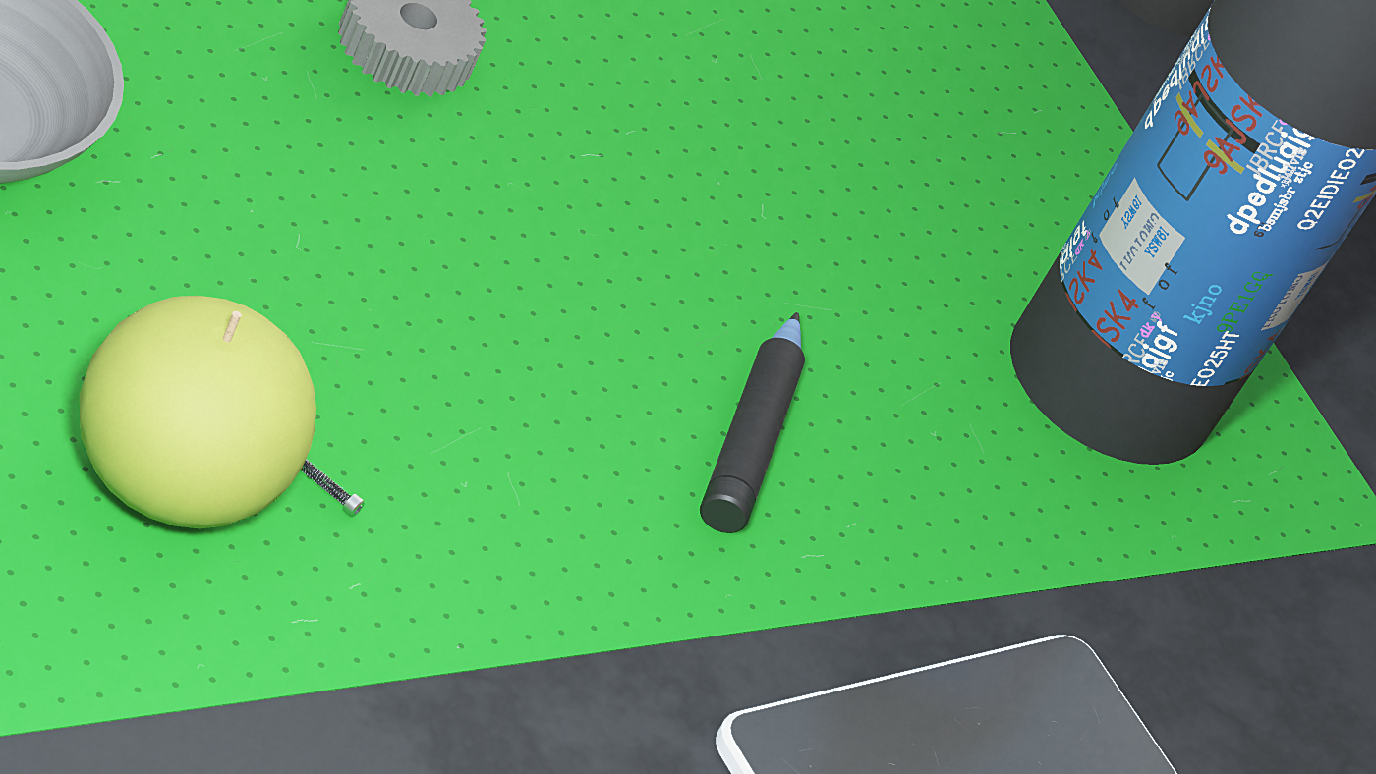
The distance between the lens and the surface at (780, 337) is 116.6 cm.
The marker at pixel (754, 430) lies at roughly 112.8 cm from the camera.
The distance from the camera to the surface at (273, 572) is 103.7 cm.
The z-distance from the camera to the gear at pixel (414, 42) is 119.9 cm.
